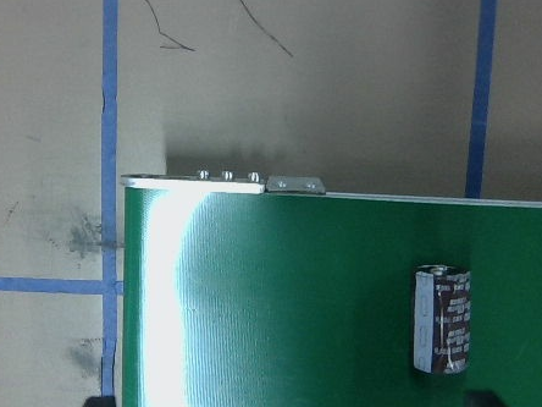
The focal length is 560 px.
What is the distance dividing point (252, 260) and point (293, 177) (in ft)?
0.272

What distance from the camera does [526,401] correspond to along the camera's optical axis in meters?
0.322

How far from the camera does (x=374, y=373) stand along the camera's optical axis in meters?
0.323

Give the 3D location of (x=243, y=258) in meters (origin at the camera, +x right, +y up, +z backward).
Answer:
(-0.016, -0.031, -0.318)

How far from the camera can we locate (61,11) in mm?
372

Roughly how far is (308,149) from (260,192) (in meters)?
0.079

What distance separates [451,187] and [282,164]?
0.367ft

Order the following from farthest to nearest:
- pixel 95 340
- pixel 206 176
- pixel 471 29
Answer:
pixel 95 340 > pixel 471 29 > pixel 206 176

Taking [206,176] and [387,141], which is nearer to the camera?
[206,176]

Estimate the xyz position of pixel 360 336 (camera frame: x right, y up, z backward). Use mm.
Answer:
(50, -75, -322)

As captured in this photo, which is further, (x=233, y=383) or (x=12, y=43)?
(x=12, y=43)

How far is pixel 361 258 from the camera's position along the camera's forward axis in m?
0.317

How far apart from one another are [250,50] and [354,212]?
0.134m

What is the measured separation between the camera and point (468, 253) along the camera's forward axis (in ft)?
1.034

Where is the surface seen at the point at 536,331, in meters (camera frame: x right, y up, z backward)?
(0.146, -0.071, -0.319)

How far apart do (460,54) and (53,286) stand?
1.044 ft

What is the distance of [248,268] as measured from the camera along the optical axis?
0.319 meters

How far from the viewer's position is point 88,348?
1.313 ft

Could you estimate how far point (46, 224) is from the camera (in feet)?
1.279

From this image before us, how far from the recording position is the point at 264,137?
1.241ft

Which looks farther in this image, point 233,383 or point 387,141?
point 387,141

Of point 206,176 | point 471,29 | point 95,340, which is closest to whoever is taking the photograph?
point 206,176

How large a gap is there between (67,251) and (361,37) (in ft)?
0.812
